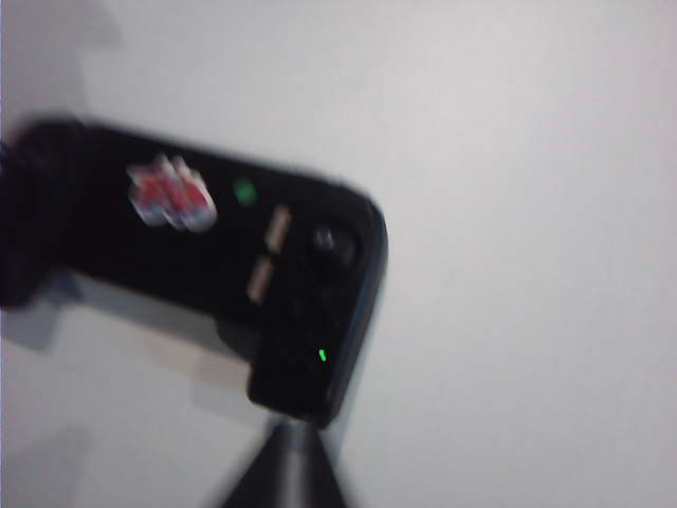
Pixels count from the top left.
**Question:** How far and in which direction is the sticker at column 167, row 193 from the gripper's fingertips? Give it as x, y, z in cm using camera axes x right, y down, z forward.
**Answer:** (-7.5, -6.5, 13.3)

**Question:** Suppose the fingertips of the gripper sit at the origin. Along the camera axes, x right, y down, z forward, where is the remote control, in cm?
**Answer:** (-2.2, -3.8, 11.6)

